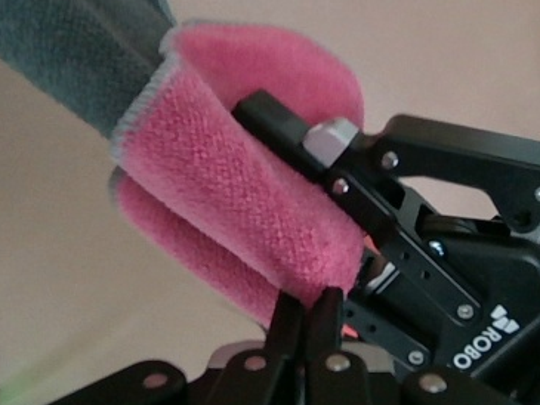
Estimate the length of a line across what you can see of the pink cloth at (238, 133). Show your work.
True size ≈ 8.5 cm
Endpoints: (238, 25), (238, 305)
Size in pixels = 305 − 25 = 280 px
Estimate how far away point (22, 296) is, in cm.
65.6
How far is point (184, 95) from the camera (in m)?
0.141
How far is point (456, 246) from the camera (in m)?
0.179
